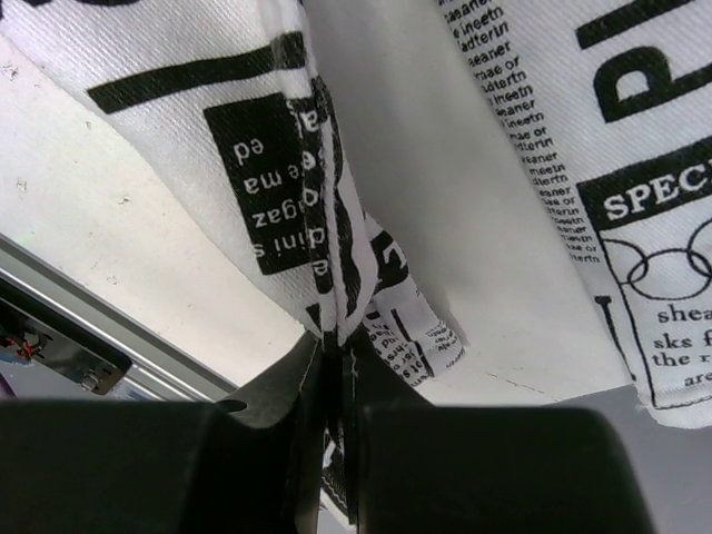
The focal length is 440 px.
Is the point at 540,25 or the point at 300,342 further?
the point at 300,342

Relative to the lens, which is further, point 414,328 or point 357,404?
point 414,328

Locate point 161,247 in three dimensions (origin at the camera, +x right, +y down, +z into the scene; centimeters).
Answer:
(-8.1, -1.1, 18.1)

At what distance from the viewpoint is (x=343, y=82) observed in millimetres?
110

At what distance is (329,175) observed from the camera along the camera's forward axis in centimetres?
9.9

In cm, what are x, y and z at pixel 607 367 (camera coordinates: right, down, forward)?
(9.1, 3.4, 15.6)

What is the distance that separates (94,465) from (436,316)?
0.421 ft

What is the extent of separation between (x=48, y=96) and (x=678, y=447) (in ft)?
0.870

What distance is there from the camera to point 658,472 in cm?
18.5

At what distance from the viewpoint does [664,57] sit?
8.6 cm

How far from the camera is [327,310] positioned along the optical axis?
0.105 metres

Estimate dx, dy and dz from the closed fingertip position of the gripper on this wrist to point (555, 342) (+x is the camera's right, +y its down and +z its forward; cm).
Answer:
(7.7, 0.8, 0.5)

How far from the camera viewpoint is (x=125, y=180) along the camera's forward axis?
159mm

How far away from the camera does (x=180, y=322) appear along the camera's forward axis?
0.726 feet

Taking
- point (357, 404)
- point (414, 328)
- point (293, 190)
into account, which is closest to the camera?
point (357, 404)

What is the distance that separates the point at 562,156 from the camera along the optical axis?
10.5cm

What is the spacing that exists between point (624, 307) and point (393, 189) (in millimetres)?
75

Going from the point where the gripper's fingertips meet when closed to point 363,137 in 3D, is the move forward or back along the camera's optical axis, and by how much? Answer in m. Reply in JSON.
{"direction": "back", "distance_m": 0.030}

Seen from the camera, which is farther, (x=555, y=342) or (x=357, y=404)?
(x=555, y=342)

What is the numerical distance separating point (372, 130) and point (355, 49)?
0.021 m

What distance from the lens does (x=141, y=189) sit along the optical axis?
15.9 centimetres

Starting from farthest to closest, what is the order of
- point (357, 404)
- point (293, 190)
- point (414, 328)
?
point (414, 328) > point (293, 190) > point (357, 404)

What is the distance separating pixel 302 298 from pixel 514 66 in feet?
0.239

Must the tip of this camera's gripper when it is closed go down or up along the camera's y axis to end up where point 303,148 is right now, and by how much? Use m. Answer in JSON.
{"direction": "up", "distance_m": 0.044}

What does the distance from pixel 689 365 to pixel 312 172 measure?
12.5 cm

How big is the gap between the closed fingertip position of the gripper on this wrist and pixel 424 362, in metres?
0.035

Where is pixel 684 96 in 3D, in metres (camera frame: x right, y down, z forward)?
(0.068, -0.037, 0.089)
